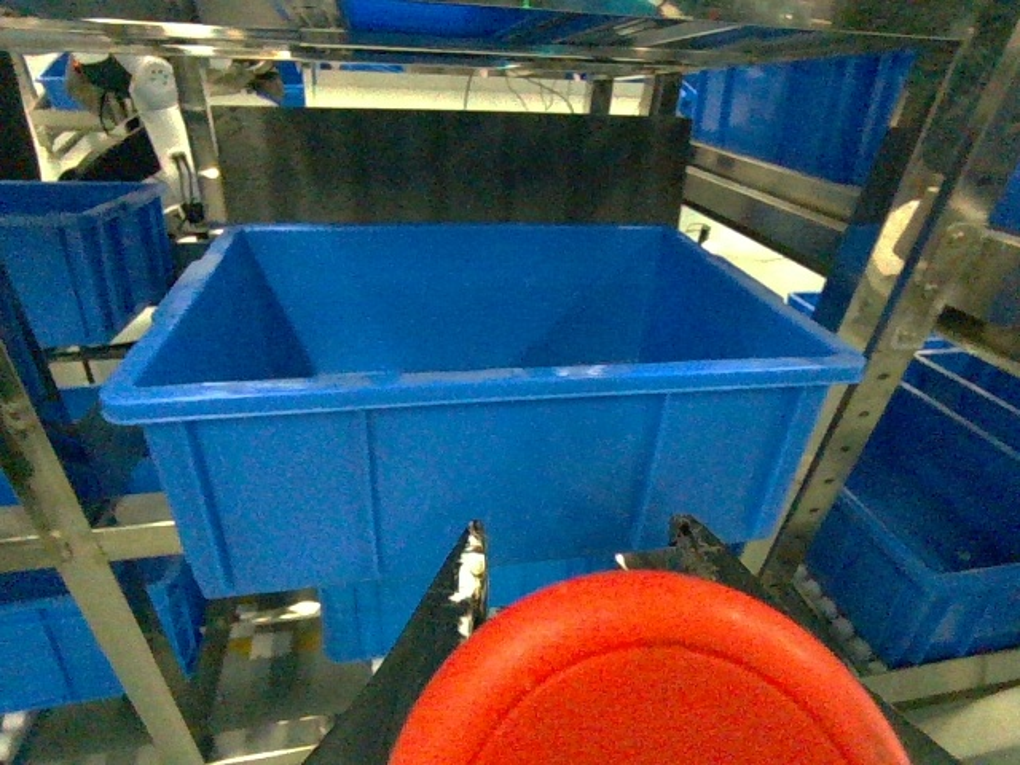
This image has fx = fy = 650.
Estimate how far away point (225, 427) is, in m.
0.361
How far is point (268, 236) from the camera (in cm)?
63.0
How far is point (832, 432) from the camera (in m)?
0.688
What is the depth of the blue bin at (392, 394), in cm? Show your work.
Real size ≈ 44.6 cm
Opposite edges: (122, 423), (845, 346)
Size in pixels = √((845 - 122)² + (423 - 346)²) = 727 px
Distance from the camera = focal length · real size / size in pixels = 650 · 44.6 / 727 = 39.9 cm
